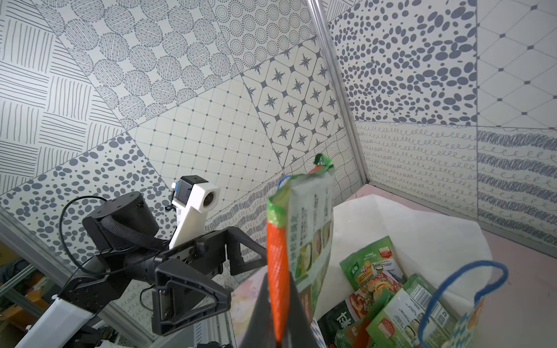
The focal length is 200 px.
I need to know which is nearer the camera, the spot at <282, 109> or the spot at <484, 18>. Reply in plain English.
=> Of the spot at <282, 109> and the spot at <484, 18>, the one in front from the camera's view is the spot at <484, 18>.
What's the depth to the spot at <458, 52>? Reply in plain English.
=> The distance from the camera to the spot at <458, 52> is 40.8 centimetres.
Which one is closer up, the spot at <427, 220> or the spot at <347, 206>? Reply in plain English.
=> Weighing the spot at <427, 220> against the spot at <347, 206> for camera distance, the nearer is the spot at <427, 220>.
